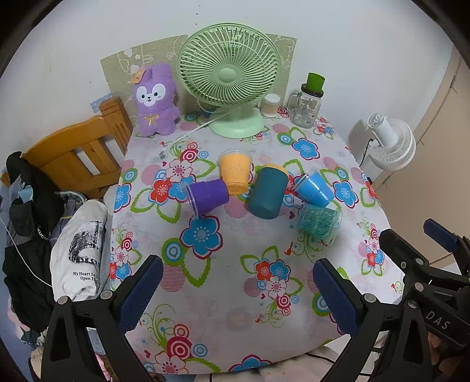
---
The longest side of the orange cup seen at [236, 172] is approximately 9.3 centimeters.
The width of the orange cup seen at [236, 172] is 6.2 centimeters.
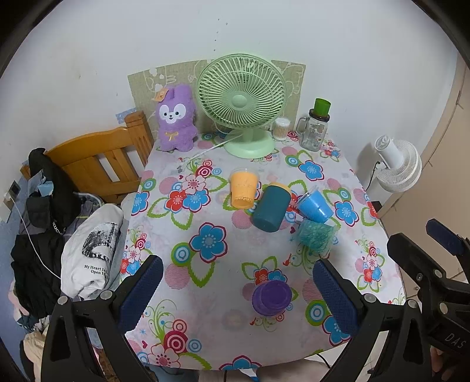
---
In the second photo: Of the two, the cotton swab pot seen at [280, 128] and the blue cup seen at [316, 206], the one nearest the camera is the blue cup.
